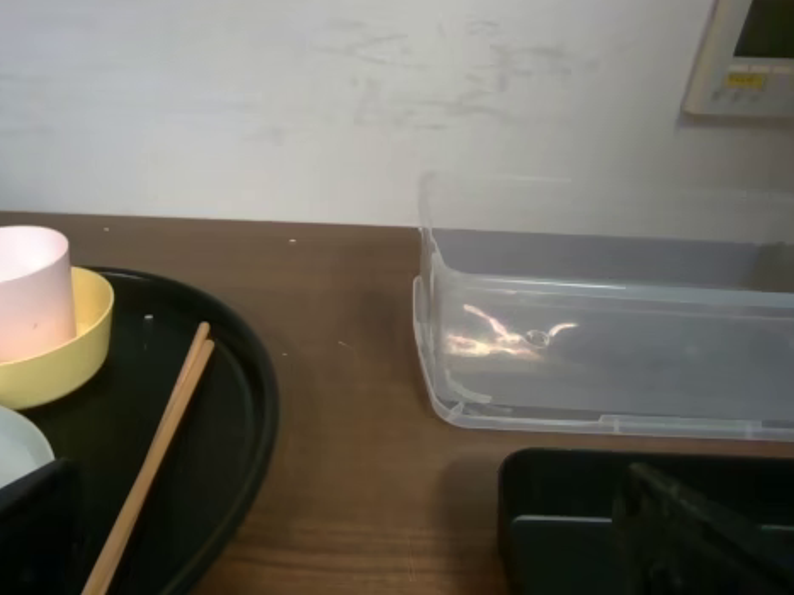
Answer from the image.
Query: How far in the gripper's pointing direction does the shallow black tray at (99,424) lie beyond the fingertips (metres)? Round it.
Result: 0.20 metres
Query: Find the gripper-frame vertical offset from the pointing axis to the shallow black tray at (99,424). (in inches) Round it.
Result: down: 6 inches
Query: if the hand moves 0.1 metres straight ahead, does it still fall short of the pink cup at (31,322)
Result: yes
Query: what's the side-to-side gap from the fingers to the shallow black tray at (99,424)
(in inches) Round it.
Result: left: 6 inches
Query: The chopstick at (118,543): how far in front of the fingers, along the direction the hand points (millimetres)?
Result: 105 millimetres
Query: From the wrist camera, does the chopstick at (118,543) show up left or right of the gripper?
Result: left
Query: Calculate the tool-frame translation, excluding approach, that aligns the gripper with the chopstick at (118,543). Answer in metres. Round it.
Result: left: 0.11 metres / down: 0.14 metres
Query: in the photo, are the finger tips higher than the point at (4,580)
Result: yes
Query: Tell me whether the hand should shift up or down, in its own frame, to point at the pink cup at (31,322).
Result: down
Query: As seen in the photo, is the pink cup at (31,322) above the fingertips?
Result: yes
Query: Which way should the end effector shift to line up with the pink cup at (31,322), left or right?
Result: left
